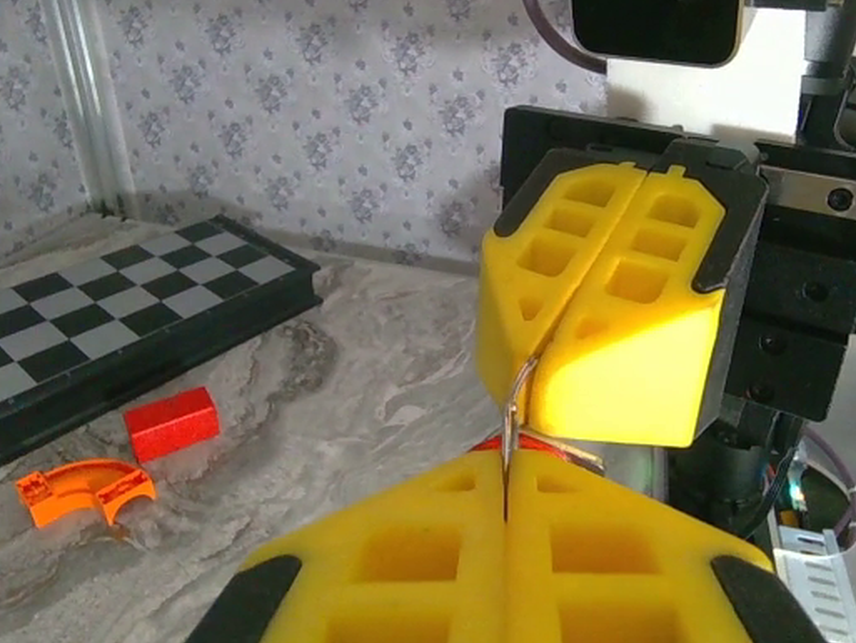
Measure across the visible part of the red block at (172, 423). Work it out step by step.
Real size ≈ 3.9 cm
Opposite edges: (164, 399), (181, 449)
Size in pixels = sqrt((181 - 164)^2 + (449 - 399)^2) = 53 px
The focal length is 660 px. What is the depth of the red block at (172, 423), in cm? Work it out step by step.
Depth = focal length * real size / size in pixels = 660 * 3.9 / 53 = 48.6 cm
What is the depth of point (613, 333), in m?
0.113
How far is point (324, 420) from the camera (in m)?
0.533
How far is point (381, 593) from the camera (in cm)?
5.9
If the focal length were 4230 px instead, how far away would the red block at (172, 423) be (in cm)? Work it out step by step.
Depth = focal length * real size / size in pixels = 4230 * 3.9 / 53 = 311.3 cm
